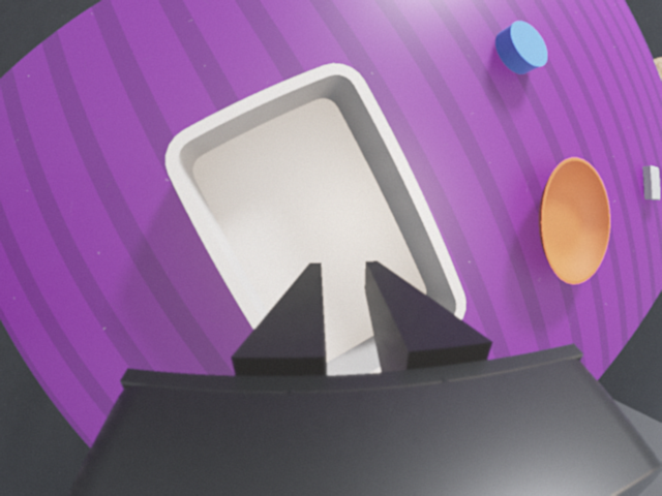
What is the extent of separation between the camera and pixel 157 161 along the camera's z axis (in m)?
0.23

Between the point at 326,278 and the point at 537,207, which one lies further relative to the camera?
the point at 537,207

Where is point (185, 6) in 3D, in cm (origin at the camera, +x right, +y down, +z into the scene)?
(-12.3, -20.4, 21.6)

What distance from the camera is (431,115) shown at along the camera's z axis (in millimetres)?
269

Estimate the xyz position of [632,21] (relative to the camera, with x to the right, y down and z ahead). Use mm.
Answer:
(566, -426, 346)

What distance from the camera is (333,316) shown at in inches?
10.31

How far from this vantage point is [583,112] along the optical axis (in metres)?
0.31

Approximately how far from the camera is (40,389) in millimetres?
872

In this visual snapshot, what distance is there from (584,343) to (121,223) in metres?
0.53

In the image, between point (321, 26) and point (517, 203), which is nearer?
point (321, 26)

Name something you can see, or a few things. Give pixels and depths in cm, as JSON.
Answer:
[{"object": "bin", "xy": [310, 204], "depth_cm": 25.1}, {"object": "block", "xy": [651, 183], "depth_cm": 34.1}, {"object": "cylinder", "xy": [520, 48], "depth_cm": 25.5}, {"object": "bowl", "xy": [574, 220], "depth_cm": 31.3}]

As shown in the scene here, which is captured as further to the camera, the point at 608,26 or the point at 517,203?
the point at 608,26

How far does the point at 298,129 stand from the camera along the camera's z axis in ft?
0.80

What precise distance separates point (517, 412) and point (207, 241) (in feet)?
0.59

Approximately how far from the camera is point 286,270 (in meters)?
0.25

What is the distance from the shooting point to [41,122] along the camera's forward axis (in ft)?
0.65

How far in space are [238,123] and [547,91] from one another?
0.33 meters

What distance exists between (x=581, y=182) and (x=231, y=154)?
36.2cm
